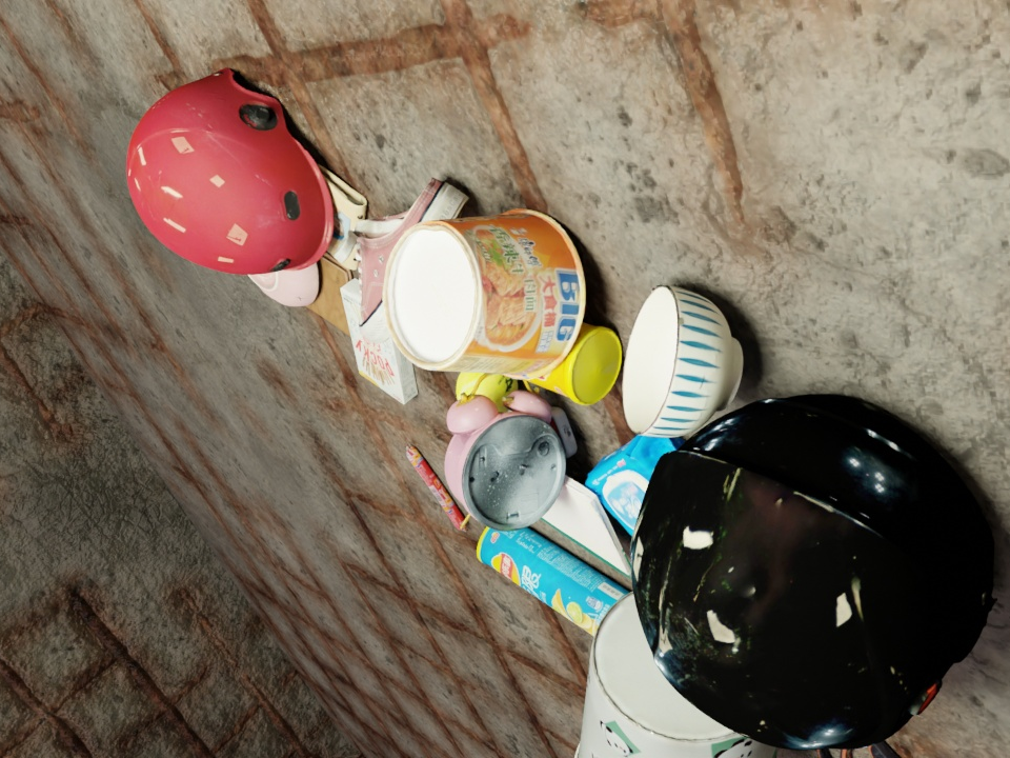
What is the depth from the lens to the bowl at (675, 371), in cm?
74.1
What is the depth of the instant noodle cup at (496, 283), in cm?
81.3
